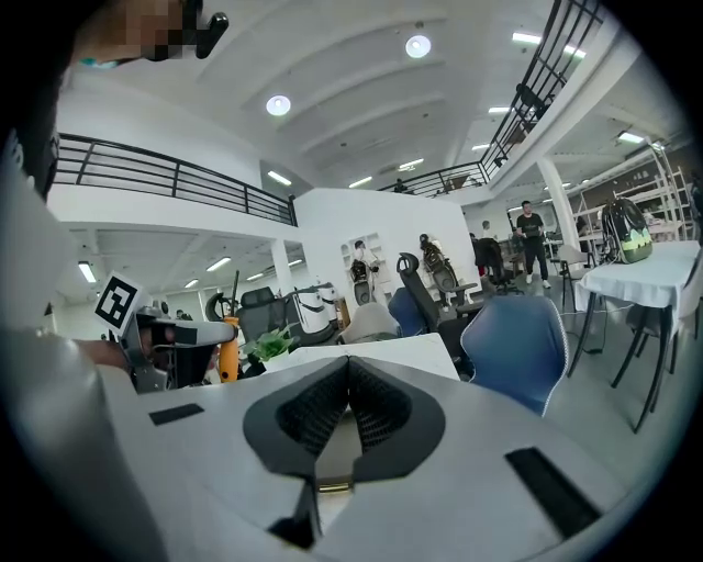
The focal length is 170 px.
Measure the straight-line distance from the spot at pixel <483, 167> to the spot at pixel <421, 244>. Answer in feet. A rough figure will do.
11 ft
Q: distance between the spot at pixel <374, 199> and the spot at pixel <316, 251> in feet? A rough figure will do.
6 ft
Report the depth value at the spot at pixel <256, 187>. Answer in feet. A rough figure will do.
11 ft
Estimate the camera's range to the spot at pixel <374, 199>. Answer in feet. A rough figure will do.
11 ft
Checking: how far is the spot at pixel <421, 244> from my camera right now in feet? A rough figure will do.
10 ft
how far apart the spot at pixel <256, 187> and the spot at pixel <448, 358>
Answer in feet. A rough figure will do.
15 ft
